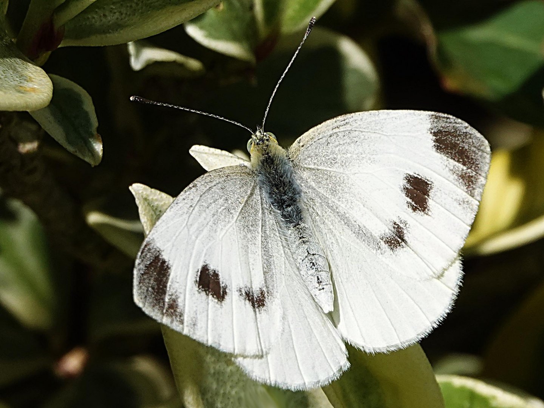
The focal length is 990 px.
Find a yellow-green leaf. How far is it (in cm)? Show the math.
Pixel: (72, 121)
Edge pixels: (50, 75), (94, 164)
Size in pixels = √((94 - 50)² + (164 - 75)²) = 99 px
Physical size ≈ 1.2 cm
Depth = focal length · physical size / size in pixels = 990 · 1.2 / 99 = 12.0 cm
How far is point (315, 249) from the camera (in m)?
0.136
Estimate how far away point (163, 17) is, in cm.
11.8
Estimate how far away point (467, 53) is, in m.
0.172
